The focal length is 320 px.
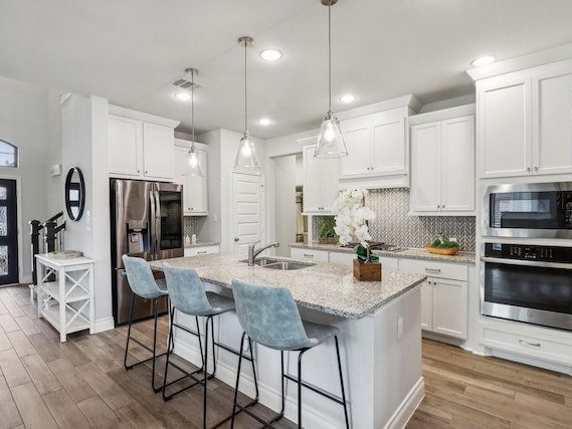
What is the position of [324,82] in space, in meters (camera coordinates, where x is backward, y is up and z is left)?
(-3.30, 1.35, -0.39)

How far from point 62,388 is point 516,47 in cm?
451

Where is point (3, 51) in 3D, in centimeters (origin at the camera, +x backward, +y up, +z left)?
(-255, 131, 228)

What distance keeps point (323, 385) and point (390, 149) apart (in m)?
2.79

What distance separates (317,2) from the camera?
204cm

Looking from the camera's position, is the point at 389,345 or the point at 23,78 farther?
the point at 23,78

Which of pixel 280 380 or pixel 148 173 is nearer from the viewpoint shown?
pixel 280 380

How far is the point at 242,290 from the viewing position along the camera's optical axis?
168cm

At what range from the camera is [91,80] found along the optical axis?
10.4 ft

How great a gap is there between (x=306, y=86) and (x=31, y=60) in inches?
98.1

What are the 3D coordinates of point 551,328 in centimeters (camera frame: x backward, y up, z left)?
(-267, -93, -217)

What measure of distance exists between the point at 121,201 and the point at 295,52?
102 inches

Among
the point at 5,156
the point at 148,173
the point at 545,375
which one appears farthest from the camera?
the point at 5,156

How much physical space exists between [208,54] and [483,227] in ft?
9.43

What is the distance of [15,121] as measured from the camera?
6112 millimetres

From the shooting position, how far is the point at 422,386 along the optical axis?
7.67ft

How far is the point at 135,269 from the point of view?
8.22ft

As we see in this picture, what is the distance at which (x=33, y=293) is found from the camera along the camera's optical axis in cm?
512

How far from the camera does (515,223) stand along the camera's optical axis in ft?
9.27

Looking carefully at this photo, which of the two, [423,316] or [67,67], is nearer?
[67,67]

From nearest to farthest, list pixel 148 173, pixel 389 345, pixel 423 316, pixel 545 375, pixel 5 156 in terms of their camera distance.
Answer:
pixel 389 345, pixel 545 375, pixel 423 316, pixel 148 173, pixel 5 156

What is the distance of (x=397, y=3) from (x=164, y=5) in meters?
1.49

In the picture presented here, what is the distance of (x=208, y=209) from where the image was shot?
17.3ft
